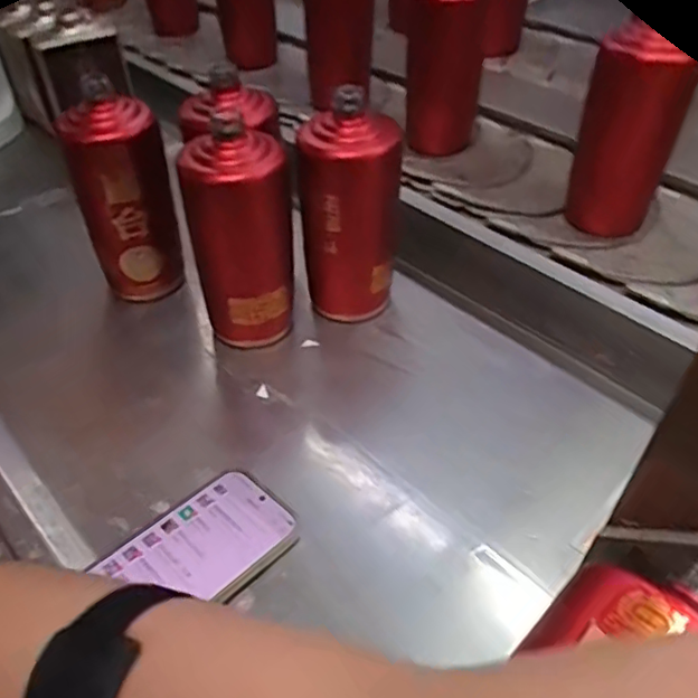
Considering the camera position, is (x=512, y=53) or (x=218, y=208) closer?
(x=218, y=208)

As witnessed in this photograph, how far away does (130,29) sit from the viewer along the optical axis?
0.957m

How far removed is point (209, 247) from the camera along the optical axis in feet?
1.754

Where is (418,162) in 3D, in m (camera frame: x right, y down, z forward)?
(0.078, -0.209, 0.757)

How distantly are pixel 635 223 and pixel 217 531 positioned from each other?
19.05 inches

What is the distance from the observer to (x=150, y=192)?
596 millimetres

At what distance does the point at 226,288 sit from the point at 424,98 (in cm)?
34.3

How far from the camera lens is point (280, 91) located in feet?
3.416

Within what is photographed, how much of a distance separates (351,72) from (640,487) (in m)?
0.690

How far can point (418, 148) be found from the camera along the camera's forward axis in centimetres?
77.3

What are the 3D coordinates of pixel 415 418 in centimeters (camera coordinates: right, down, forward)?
(6.0, 6.4, 60.2)

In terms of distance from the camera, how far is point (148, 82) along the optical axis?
0.842m

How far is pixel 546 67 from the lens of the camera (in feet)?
3.192

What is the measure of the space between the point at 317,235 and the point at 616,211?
0.285m

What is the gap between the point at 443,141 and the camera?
769 mm

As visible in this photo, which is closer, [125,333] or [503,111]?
[125,333]

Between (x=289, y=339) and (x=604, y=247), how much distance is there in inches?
12.34

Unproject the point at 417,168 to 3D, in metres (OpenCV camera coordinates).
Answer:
(0.075, -0.199, 0.743)

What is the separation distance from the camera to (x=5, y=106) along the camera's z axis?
2.936 ft

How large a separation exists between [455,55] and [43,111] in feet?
1.765

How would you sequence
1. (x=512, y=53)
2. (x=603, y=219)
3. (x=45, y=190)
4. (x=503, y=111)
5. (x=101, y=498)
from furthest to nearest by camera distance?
(x=512, y=53) > (x=503, y=111) > (x=45, y=190) > (x=603, y=219) > (x=101, y=498)

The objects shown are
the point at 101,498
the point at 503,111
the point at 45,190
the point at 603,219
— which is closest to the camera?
the point at 101,498
